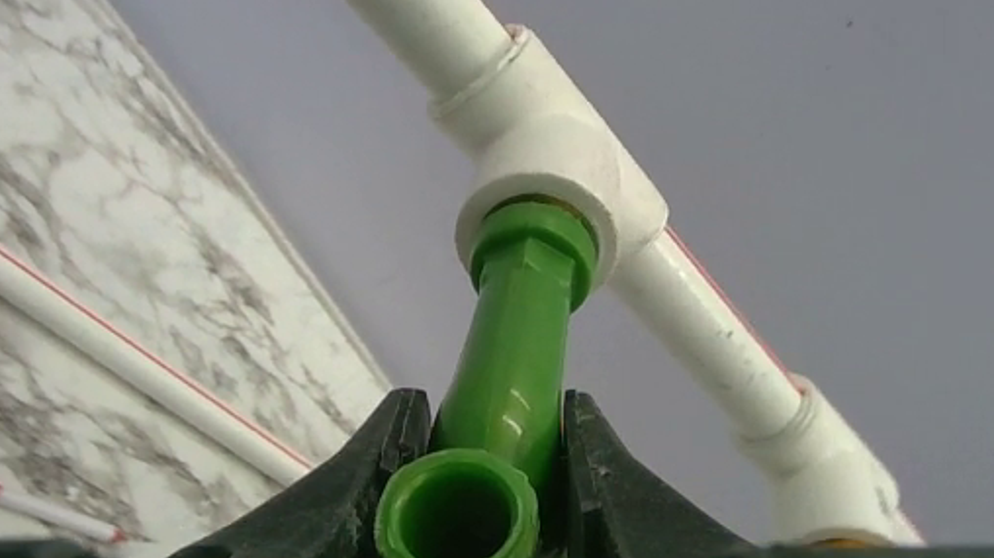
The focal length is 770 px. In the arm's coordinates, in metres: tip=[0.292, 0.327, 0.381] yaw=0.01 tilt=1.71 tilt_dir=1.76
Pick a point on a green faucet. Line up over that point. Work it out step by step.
Green faucet: at (517, 325)
Going straight down, the gripper lands at: (496, 411)
Error right in the picture ≈ -0.013 m, after correcting for the viewing angle (in raw pixels, the point is right of the landing spot)
Error up in the picture ≈ 0.000 m
Picture right, in the arm's axes = (cos(yaw), sin(yaw)) = (cos(0.01), sin(0.01)) = (1.000, 0.010)
Picture up, in the arm's axes = (-sin(yaw), cos(yaw)) = (-0.010, 1.000)
Move = error right × picture right + error up × picture up = -0.013 × (1.000, 0.010) + 0.000 × (-0.010, 1.000) = (-0.013, 0.000) m
Goal = tip + move = (0.292, 0.327) + (-0.013, 0.000) = (0.279, 0.327) m
Length of the move = √((-0.013)² + 0.000²) = 0.013 m
Lined up before the move (within 0.02 m)? 0.013 < 0.02, so yes
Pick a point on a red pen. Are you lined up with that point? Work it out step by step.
Red pen: at (12, 502)
Going straight down, the gripper lands at: (496, 411)
Error right in the picture ≈ -0.001 m
Error up in the picture ≈ 0.159 m, after correcting for the viewing angle (in raw pixels, the point is below the landing spot)
Picture right, in the arm's axes = (cos(yaw), sin(yaw)) = (cos(0.01), sin(0.01)) = (1.000, 0.010)
Picture up, in the arm's axes = (-sin(yaw), cos(yaw)) = (-0.010, 1.000)
Move = error right × picture right + error up × picture up = -0.001 × (1.000, 0.010) + 0.159 × (-0.010, 1.000) = (-0.003, 0.159) m
Goal = tip + move = (0.292, 0.327) + (-0.003, 0.159) = (0.289, 0.486) m
Length of the move = √((-0.003)² + 0.159²) = 0.159 m
Lined up (within 0.02 m)? 0.159 ≥ 0.02, so no
